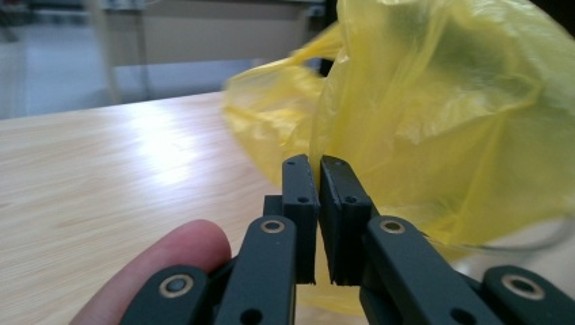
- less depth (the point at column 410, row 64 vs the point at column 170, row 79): The point at column 410, row 64.
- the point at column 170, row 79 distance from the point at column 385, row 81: 2.17 metres.
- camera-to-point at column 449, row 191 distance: 0.13 metres.
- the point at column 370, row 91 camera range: 0.12 metres.
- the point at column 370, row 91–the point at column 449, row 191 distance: 0.06 metres.
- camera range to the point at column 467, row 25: 0.12 metres.
